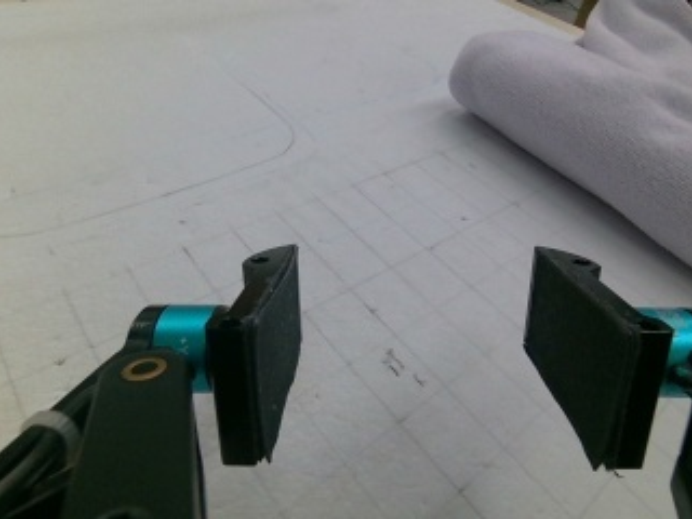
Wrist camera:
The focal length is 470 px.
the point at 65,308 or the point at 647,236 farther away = the point at 647,236
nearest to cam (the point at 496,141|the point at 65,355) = the point at 65,355
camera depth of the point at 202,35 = 309 mm
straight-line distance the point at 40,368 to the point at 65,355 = 7 mm
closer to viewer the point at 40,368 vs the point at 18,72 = the point at 40,368
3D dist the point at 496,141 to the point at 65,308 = 217 mm
